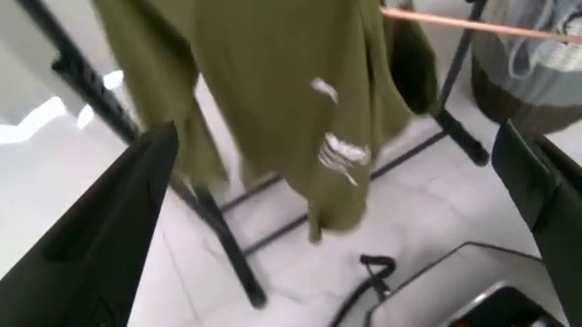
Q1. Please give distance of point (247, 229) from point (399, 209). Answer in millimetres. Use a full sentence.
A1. The direct distance between point (247, 229) and point (399, 209) works out to 425mm.

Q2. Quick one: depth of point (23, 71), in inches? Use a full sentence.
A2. The distance from the camera to point (23, 71) is 46.0in.

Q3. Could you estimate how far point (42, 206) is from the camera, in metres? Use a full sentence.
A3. Relative to the camera, point (42, 206) sits at a depth of 1.260m.

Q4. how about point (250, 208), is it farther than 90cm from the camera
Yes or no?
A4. yes

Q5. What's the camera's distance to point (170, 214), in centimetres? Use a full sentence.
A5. The camera sees point (170, 214) at a depth of 120.1cm.

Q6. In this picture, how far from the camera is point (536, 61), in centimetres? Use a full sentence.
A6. From the viewpoint of this photo, point (536, 61) is 86.7cm away.

